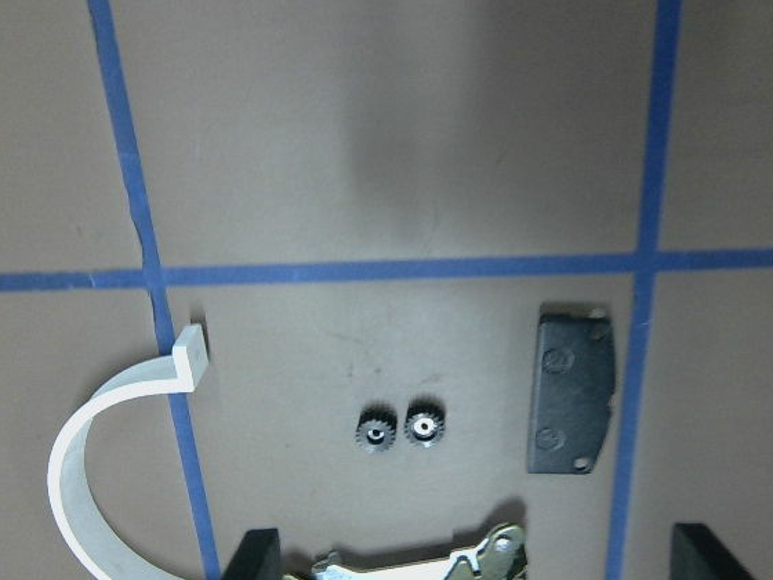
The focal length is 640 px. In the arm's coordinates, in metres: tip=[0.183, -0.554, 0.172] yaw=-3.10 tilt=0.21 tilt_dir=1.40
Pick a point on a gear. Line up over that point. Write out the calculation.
Gear: at (377, 428)
Spot straight below the gripper: (462, 320)
Offset right in the picture: about -0.044 m
Offset up in the picture: about -0.058 m
Picture right, in the arm's axes = (cos(yaw), sin(yaw)) = (cos(-3.10), sin(-3.10)) = (-0.999, -0.042)
Picture up, in the arm's axes = (-sin(yaw), cos(yaw)) = (0.042, -0.999)
Move = offset right * picture right + offset up * picture up = -0.044 * (-0.999, -0.042) + (-0.058) * (0.042, -0.999) = (0.042, 0.060) m
Target = tip + move = (0.183, -0.554) + (0.042, 0.060) = (0.225, -0.494) m
Distance to move = sqrt(0.042^2 + 0.060^2) = 0.073 m
Lined up already (within 0.02 m)? 0.073 >= 0.02, so no
